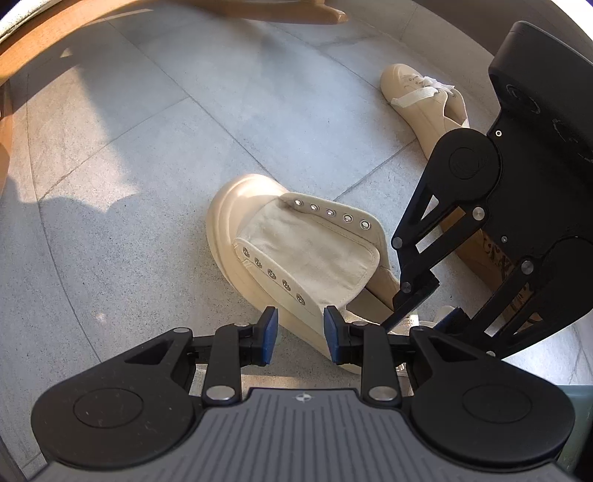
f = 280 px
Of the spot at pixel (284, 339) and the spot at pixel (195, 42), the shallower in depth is the spot at pixel (284, 339).
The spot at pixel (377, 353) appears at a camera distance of 9 centimetres.
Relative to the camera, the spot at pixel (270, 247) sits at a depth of 25 centimetres.
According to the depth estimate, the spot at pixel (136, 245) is 28 centimetres from the camera.
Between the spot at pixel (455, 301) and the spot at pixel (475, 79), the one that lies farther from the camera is the spot at pixel (475, 79).
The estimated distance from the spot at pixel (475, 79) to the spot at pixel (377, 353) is 76 centimetres.
